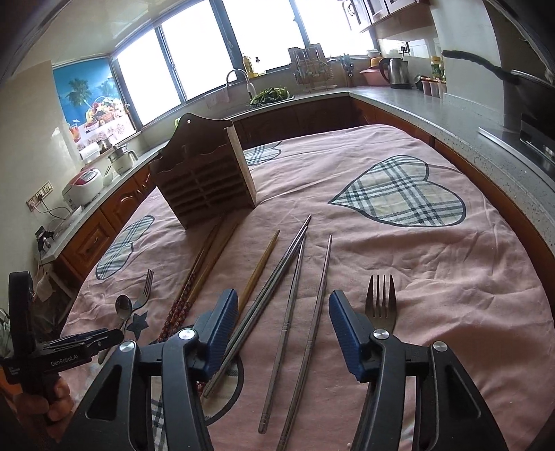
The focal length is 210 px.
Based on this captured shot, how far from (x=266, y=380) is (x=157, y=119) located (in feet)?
8.14

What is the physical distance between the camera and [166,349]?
0.211 feet

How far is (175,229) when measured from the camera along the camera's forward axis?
1.210 feet

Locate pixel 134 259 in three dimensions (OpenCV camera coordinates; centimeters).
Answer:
(-27.9, 4.1, 33.2)

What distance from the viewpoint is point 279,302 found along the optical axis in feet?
0.66

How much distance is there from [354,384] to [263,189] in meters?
0.33

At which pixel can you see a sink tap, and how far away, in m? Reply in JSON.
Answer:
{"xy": [251, 89], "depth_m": 1.389}

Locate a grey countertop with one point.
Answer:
(450, 107)

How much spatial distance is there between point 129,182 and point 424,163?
4.832ft

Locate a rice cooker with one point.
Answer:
[83, 184]

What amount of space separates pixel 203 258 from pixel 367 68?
1.84 m

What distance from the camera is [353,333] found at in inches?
3.08

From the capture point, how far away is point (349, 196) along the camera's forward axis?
300 millimetres

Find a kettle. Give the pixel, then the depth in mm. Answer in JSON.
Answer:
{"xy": [397, 71], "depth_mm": 873}

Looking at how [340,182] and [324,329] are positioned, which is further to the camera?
[340,182]

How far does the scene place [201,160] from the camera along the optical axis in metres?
0.29

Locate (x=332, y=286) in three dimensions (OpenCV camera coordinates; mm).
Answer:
(48, 46, 195)

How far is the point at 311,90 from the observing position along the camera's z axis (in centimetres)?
133.8

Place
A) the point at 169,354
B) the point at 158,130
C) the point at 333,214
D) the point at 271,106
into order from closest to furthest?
the point at 169,354, the point at 333,214, the point at 271,106, the point at 158,130

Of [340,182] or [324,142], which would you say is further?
[324,142]

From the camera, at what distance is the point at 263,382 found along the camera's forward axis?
145mm
